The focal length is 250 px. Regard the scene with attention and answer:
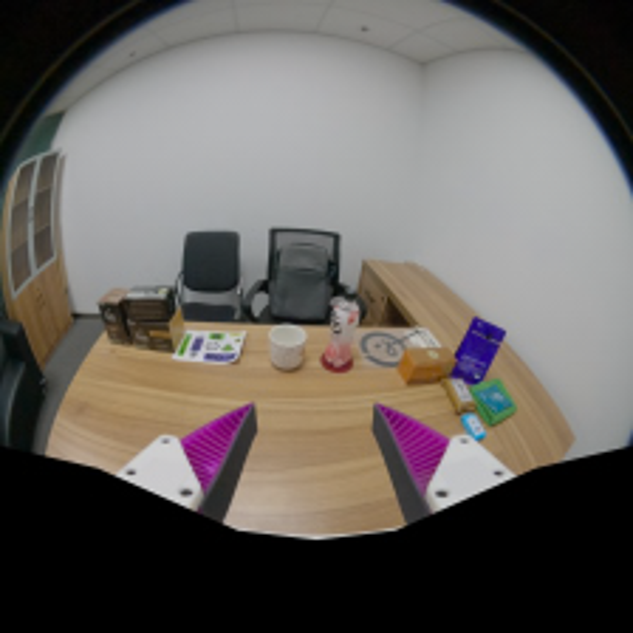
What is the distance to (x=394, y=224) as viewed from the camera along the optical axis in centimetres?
176.4

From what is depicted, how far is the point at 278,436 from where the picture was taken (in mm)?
445

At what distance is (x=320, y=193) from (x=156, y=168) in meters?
1.236

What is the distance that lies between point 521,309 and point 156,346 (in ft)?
4.547

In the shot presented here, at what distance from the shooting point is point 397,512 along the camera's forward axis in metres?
0.311

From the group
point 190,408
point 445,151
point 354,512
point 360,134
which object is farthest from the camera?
point 360,134

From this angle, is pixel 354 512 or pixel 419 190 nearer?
pixel 354 512

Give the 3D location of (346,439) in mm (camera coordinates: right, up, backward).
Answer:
(59, -252, -458)

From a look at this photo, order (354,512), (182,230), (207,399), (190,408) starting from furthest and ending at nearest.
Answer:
1. (182,230)
2. (207,399)
3. (190,408)
4. (354,512)

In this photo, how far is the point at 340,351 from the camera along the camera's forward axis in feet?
2.007

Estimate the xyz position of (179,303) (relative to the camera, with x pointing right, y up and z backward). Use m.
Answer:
(-0.920, 0.079, -1.473)

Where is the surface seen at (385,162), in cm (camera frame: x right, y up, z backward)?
(50.0, 111.4, -149.7)

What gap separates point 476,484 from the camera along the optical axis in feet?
0.186

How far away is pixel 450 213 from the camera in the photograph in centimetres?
127.0

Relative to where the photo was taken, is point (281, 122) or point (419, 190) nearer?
point (281, 122)

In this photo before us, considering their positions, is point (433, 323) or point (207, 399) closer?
point (207, 399)

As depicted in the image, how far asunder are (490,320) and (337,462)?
42.10 inches

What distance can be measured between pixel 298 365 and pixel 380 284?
813 mm

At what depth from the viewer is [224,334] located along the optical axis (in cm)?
69.8

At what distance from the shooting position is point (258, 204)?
1.548 meters

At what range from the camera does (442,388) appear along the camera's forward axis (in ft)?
1.998

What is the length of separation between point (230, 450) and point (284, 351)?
47.2 centimetres

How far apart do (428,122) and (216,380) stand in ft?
6.704
